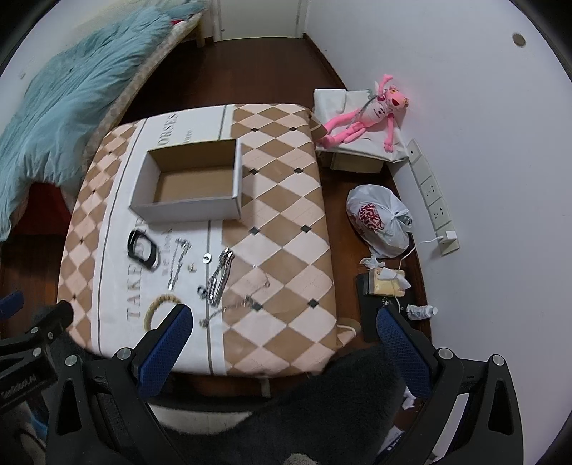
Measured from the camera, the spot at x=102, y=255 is 12.5 inches away.
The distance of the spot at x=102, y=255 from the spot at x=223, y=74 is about 61.8 inches.
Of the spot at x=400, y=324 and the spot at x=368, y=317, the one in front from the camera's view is the spot at x=400, y=324.
